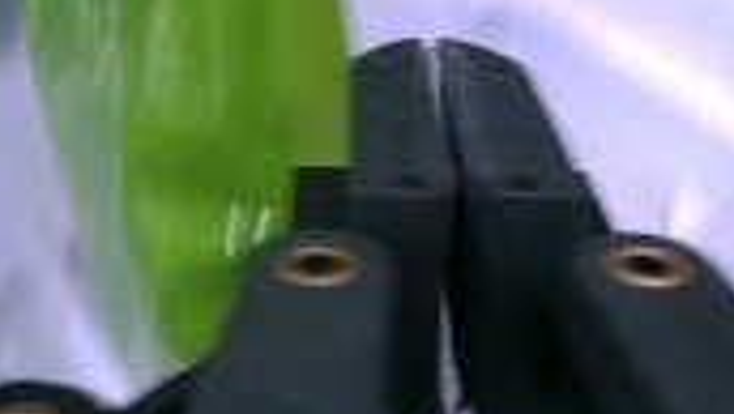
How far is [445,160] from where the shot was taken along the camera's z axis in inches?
3.40

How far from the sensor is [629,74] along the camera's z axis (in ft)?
0.99

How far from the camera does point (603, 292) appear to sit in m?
0.07

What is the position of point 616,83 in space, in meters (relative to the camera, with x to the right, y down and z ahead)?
(0.081, -0.041, 0.300)

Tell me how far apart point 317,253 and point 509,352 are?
2.0 cm

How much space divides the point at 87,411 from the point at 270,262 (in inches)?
0.72

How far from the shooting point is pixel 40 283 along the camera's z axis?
10.13 inches

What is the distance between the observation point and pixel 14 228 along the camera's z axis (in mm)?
250

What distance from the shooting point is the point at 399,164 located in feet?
0.28

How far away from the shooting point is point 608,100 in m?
0.30

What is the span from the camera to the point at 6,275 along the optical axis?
0.25 metres

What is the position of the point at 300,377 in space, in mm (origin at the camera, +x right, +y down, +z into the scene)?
(-4, 11, 62)

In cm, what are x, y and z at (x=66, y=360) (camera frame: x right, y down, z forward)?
(-7.8, 3.9, 24.4)

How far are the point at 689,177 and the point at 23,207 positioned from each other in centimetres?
18.9

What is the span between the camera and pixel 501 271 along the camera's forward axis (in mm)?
79
